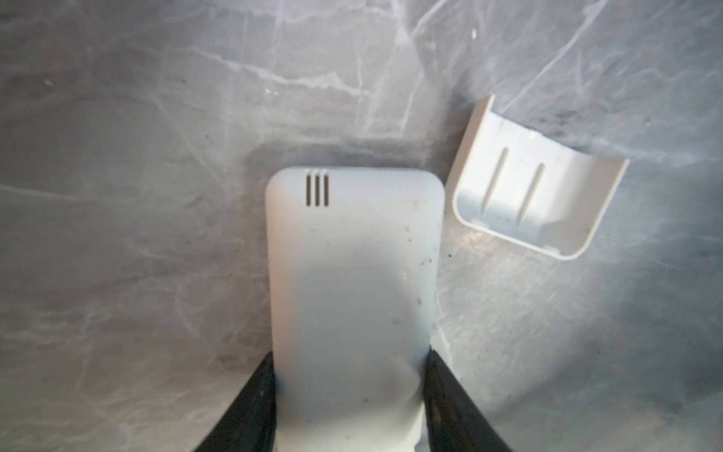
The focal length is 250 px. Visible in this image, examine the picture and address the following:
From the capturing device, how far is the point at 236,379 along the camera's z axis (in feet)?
0.32

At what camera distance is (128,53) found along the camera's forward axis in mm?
73

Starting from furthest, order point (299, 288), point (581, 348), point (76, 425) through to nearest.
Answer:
point (581, 348), point (76, 425), point (299, 288)

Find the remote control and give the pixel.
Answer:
(352, 254)

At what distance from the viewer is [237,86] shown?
78mm

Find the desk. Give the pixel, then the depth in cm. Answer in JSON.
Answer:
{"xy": [117, 196], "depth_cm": 8.0}

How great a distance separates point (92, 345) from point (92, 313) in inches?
0.46

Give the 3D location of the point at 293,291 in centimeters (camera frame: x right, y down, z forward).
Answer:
(-1.7, 1.9, 7.3)

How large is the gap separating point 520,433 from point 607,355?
0.05 metres

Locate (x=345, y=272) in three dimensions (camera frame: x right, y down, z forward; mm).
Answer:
(-2, 14, 73)

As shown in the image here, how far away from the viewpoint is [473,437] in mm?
61

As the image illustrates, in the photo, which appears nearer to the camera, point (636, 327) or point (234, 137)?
point (234, 137)

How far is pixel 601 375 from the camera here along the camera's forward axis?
12.0cm

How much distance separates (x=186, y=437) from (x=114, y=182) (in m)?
0.10

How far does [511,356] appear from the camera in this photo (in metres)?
0.11

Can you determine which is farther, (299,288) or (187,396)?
(187,396)

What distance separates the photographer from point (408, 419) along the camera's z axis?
3.49 inches

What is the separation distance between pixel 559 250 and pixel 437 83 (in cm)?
7.9

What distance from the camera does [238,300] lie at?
0.300 ft
